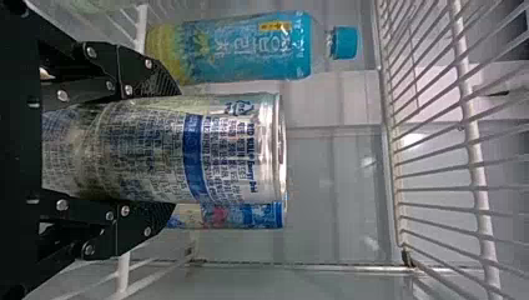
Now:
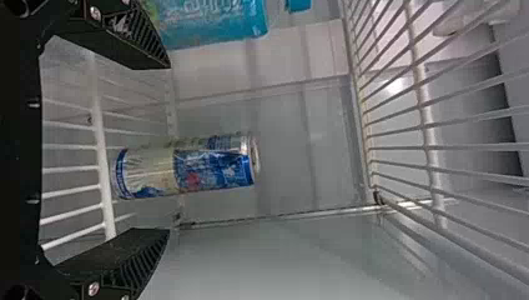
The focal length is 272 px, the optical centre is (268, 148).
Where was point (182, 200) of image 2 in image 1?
[195, 235]
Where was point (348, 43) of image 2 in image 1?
[383, 93]
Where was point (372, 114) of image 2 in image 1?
[405, 167]
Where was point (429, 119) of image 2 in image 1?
[482, 181]
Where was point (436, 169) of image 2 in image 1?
[488, 237]
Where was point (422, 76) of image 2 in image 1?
[475, 134]
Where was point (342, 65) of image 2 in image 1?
[375, 114]
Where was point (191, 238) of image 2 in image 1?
[202, 277]
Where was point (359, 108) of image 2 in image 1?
[391, 159]
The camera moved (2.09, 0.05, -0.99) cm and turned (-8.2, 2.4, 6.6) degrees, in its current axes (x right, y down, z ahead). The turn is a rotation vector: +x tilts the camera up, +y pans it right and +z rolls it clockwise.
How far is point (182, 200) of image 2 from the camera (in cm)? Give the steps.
In image 1: (195, 235)
Lens distortion: small
With the camera's turn undone = (195, 235) rotated by (8.2, -2.4, -6.6) degrees = (194, 203)
Disparity in x = 194 - 182 = 12 px
Pixels from centre = 194 - 268 = -74 px
Depth = (focal length * move right - pixels from centre * move ahead) / disparity = (272 * 2.09 - (-74) * (-0.99)) / 12 = (568.48 - 73.26) / 12 = 495.22 / 12 = 41.3 cm
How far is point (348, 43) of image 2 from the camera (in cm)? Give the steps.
In image 1: (383, 93)
Lens distortion: small
With the camera's turn undone = (383, 93) rotated by (8.2, -2.4, -6.6) degrees = (365, 40)
Disparity in x = 365 - 348 = 17 px
Pixels from centre = 365 - 268 = 97 px
Depth = (focal length * move right - pixels from centre * move ahead) / disparity = (272 * 2.09 - 97 * (-0.99)) / 17 = (568.48 - (-96.03)) / 17 = 664.51 / 17 = 39.1 cm
